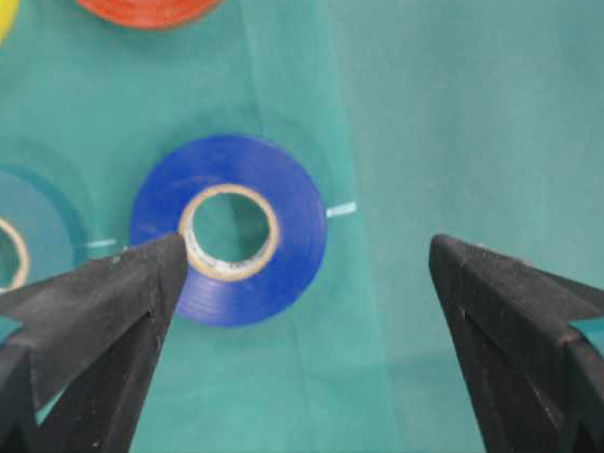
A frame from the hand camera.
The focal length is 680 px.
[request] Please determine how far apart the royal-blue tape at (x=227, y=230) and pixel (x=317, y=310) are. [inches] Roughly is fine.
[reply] Approximately 2 inches
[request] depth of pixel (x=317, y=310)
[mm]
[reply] Approximately 289 millimetres
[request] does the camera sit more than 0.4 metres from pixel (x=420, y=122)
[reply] No
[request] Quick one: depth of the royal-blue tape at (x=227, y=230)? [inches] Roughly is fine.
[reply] Approximately 11 inches
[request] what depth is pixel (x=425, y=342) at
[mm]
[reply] Approximately 297 millimetres
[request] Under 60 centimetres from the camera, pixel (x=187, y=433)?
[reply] Yes
